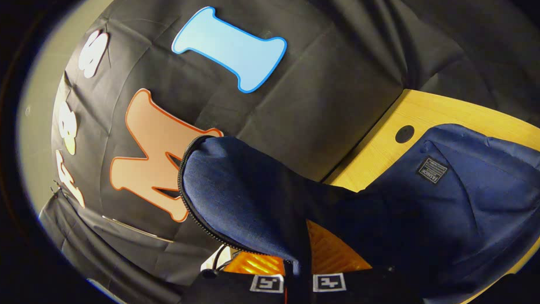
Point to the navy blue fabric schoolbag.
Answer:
(478, 203)

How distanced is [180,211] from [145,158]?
21.8 centimetres

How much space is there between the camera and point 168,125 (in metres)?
0.435

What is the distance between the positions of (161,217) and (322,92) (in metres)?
0.691

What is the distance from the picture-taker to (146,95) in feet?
1.327

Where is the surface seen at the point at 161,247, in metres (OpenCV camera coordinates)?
(-0.522, 0.495, 0.636)

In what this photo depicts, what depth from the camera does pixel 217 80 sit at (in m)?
0.412

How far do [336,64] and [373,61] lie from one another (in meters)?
0.111

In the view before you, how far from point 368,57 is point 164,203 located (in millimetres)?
771

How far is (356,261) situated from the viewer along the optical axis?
0.076 metres

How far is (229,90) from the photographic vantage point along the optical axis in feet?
1.380

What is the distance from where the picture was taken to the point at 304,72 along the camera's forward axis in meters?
0.398

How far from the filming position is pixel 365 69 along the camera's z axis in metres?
0.393

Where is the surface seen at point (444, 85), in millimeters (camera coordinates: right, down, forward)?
(482, -211, 312)

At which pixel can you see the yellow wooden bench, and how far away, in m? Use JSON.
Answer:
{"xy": [450, 110], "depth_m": 0.269}

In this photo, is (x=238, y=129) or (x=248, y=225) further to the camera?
(x=238, y=129)

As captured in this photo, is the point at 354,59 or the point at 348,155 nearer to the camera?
the point at 354,59

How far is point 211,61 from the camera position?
0.394 m
